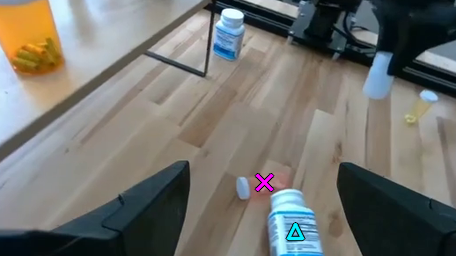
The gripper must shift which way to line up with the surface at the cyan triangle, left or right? right
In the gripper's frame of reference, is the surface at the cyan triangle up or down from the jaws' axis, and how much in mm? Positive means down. 145
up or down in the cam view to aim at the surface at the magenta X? down
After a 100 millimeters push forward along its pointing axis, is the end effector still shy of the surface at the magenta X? Yep.
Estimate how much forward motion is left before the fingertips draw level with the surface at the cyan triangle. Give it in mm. 140
